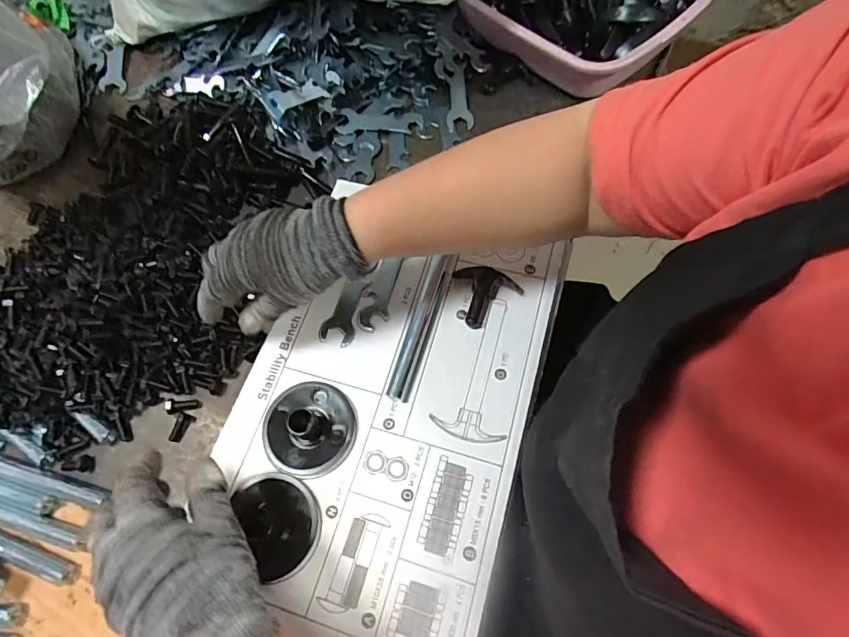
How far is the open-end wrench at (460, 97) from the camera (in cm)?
52.9
